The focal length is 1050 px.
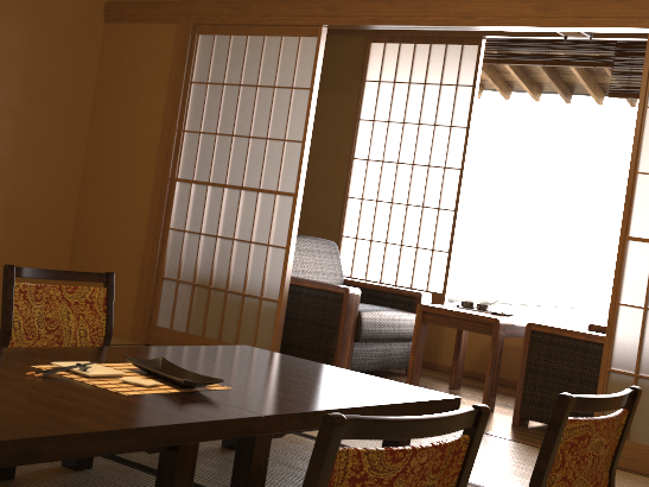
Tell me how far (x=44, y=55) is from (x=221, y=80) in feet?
11.8

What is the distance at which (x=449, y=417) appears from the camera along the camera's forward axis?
6.76 feet

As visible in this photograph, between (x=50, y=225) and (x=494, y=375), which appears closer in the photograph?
(x=494, y=375)

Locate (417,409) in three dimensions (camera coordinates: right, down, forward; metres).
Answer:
(0.29, 0.52, 3.34)

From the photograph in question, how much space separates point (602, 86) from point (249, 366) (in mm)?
5478

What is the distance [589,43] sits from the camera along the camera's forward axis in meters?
6.63

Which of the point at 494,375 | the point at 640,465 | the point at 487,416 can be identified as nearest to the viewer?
the point at 487,416

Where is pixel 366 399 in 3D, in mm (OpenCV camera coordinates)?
(129, 477, 3233)

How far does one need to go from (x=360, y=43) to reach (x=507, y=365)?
2626mm

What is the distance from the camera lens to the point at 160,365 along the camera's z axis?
324 cm

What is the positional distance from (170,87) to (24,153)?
0.98 metres

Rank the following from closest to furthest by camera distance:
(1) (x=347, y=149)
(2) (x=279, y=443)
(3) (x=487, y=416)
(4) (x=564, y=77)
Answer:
(3) (x=487, y=416) → (2) (x=279, y=443) → (1) (x=347, y=149) → (4) (x=564, y=77)

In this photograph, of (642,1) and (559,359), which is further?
(559,359)

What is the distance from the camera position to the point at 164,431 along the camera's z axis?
2.50 m

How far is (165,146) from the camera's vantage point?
6427 millimetres

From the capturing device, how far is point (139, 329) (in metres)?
6.45

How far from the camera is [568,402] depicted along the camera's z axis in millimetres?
2520

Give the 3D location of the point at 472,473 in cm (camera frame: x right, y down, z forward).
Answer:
(57, 89, 404)

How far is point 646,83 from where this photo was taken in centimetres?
457

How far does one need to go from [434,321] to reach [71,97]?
2.74 metres

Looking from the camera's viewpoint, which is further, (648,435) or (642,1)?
(648,435)

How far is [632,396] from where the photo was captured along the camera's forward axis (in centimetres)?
286

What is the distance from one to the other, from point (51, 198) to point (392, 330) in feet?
7.54
